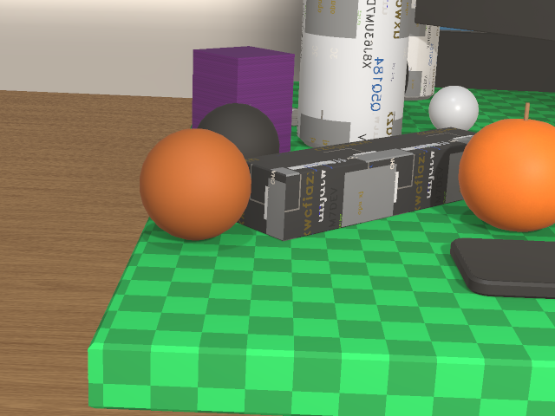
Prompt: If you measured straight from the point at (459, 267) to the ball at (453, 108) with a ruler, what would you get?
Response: 0.345m.

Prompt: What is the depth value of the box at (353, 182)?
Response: 0.555m.

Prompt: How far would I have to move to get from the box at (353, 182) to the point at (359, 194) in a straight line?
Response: 0.010m.

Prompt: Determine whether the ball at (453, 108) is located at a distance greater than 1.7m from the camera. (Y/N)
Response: N.

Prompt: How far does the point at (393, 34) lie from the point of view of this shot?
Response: 0.726m.

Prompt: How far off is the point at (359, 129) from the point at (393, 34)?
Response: 0.077m.

